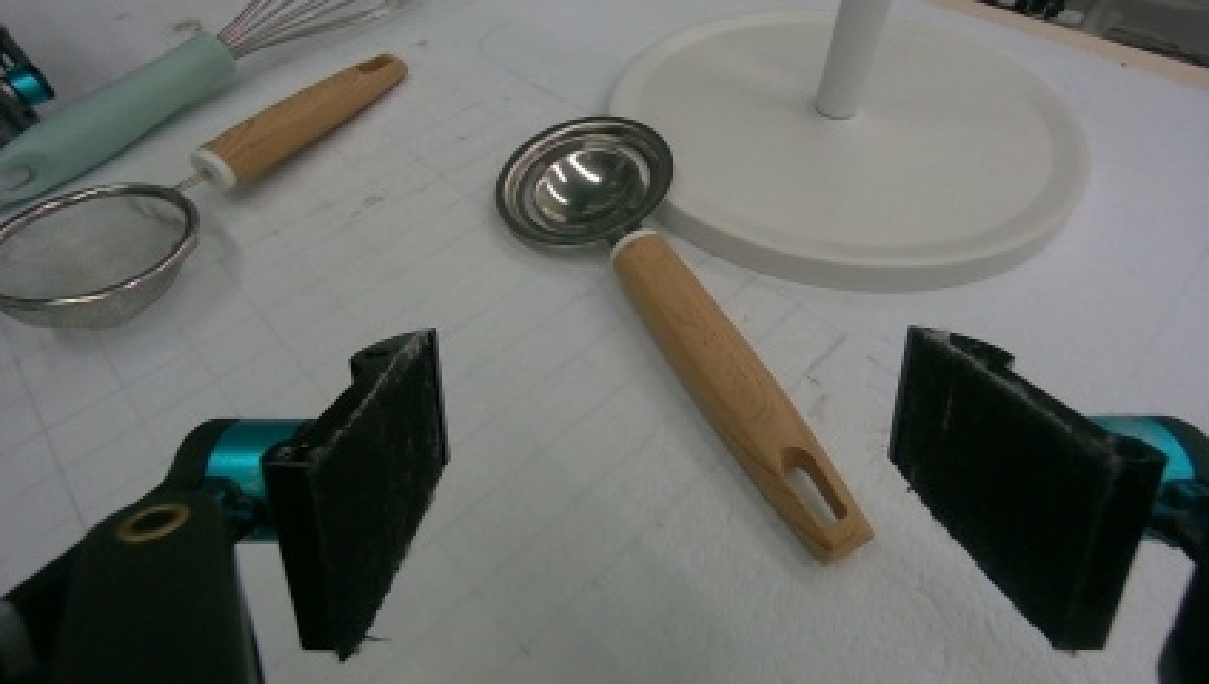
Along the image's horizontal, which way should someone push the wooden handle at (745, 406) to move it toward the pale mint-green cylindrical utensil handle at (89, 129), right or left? left
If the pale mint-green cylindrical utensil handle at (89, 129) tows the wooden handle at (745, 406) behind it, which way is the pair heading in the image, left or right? left
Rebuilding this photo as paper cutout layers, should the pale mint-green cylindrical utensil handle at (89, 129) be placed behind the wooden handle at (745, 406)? yes
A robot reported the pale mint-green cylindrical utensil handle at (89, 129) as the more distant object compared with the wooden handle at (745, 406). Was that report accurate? yes
